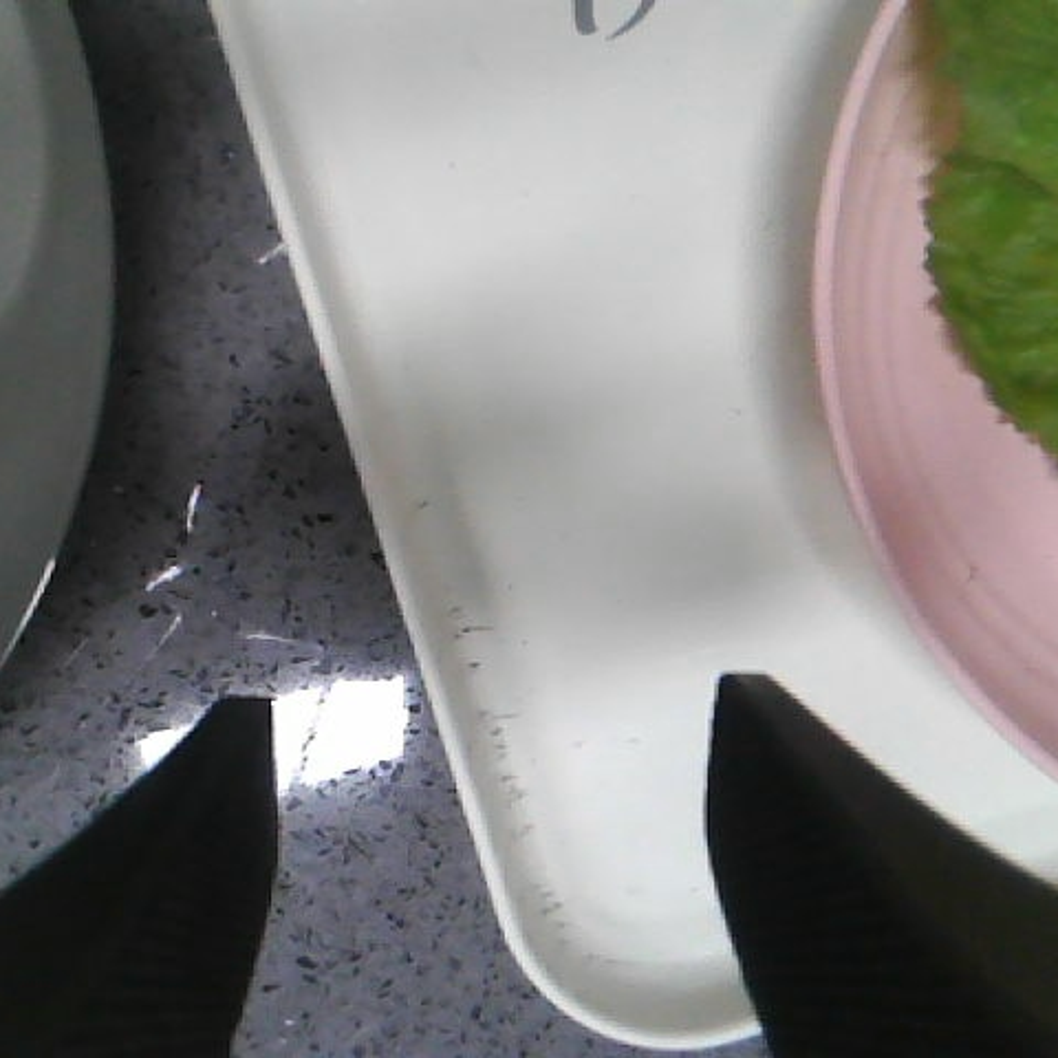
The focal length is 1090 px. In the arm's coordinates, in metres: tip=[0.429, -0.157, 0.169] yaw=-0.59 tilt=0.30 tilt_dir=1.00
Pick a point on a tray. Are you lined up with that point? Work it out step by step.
Tray: at (547, 210)
Spot straight below the gripper: (478, 605)
Error right in the picture ≈ 0.013 m
Error up in the picture ≈ 0.075 m
Picture right, in the arm's axes = (cos(yaw), sin(yaw)) = (cos(-0.59), sin(-0.59)) = (0.831, -0.556)
Picture up, in the arm's axes = (-sin(yaw), cos(yaw)) = (0.556, 0.831)
Move = error right × picture right + error up × picture up = 0.013 × (0.831, -0.556) + 0.075 × (0.556, 0.831) = (0.053, 0.055) m
Target = tip + move = (0.429, -0.157) + (0.053, 0.055) = (0.482, -0.102) m
Distance to move = √(0.053² + 0.055²) = 0.076 m
Lined up (within 0.02 m)? 0.076 ≥ 0.02, so no
